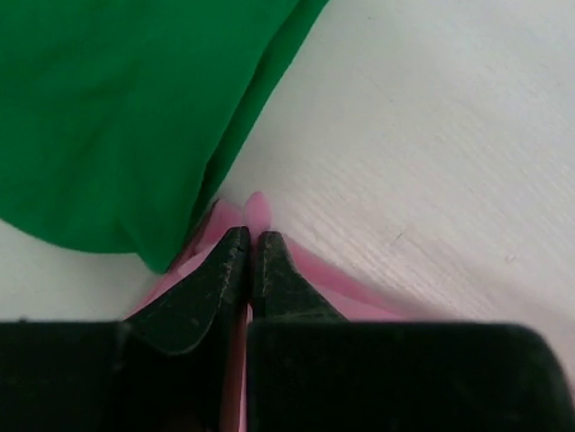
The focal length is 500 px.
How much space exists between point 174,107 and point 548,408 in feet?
0.525

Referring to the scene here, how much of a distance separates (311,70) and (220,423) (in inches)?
6.48

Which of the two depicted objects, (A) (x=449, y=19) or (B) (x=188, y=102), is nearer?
(B) (x=188, y=102)

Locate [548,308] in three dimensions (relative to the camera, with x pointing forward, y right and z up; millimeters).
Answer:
(221, 113, -40)

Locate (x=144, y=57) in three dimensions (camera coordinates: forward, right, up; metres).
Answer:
(0.179, -0.053, 0.058)

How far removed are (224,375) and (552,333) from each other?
186 millimetres

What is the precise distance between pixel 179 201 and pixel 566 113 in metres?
0.173

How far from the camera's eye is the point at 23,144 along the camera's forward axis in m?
0.177

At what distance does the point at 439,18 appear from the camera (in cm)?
21.7

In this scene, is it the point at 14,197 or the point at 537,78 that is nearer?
the point at 14,197

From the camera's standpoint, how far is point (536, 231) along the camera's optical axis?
220 millimetres

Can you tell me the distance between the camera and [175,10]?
0.179 meters

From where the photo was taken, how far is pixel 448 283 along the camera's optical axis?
0.219 m

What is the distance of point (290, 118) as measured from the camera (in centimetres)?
21.4

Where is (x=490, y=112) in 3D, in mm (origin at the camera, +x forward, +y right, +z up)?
(218, 89, 46)

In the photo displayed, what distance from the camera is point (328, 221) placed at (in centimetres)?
21.6

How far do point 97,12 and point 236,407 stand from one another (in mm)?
149

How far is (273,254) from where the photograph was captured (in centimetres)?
12.1

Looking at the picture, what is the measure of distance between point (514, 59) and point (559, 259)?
90 mm

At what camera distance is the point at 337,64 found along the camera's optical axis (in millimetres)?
215
